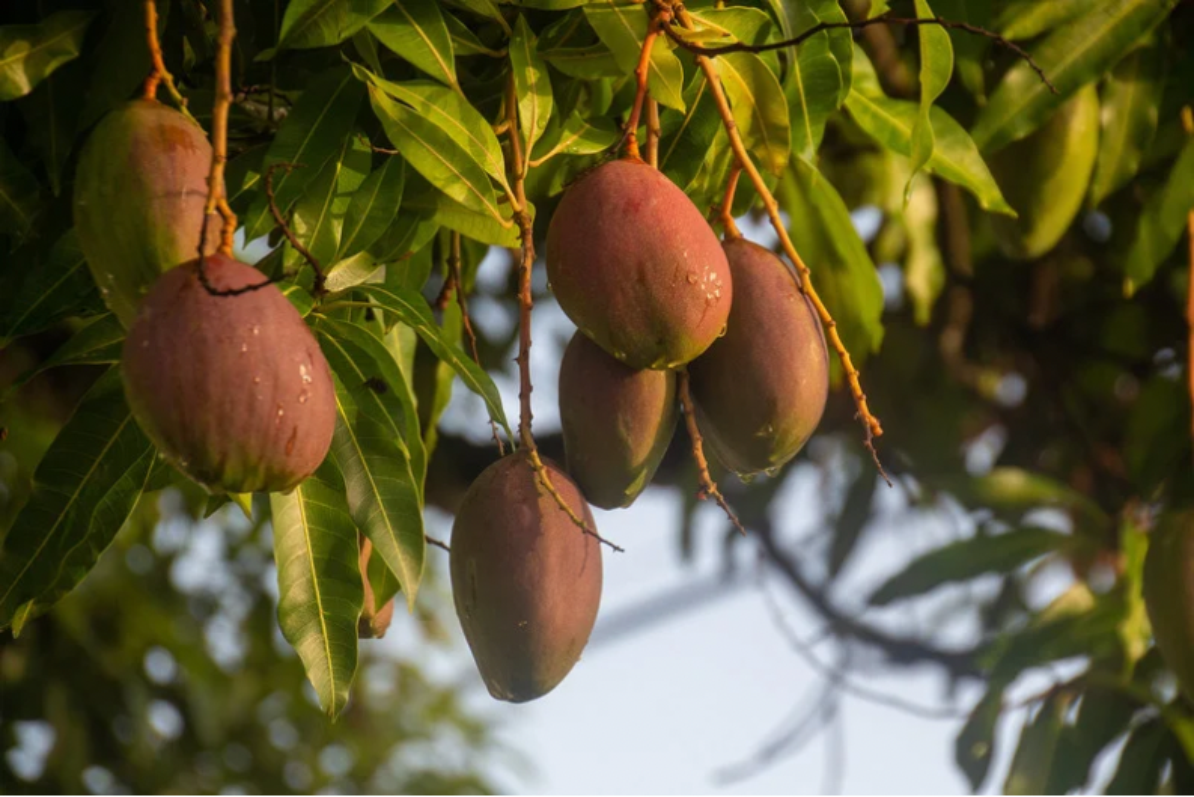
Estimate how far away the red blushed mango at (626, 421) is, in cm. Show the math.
Edges: (595, 343), (595, 506)
Real span ≈ 7.7 cm
Span in the image = 506 − 343 = 163 px
Focal length ≈ 5520 px
Distance from the camera = focal length × real span / span in the image = 5520 × 7.7 / 163 = 260.8 cm
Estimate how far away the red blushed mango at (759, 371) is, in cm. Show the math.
Edges: (786, 264), (729, 471)
Real span ≈ 10.1 cm
Span in the image = √((786 − 729)² + (471 − 264)²) = 215 px
Distance from the camera = focal length × real span / span in the image = 5520 × 10.1 / 215 = 259.3 cm
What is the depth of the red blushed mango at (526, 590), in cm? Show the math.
Edges: (508, 454), (543, 696)
Real span ≈ 11.5 cm
Span in the image = √((543 − 508)² + (696 − 454)²) = 245 px
Distance from the camera = focal length × real span / span in the image = 5520 × 11.5 / 245 = 259.1 cm
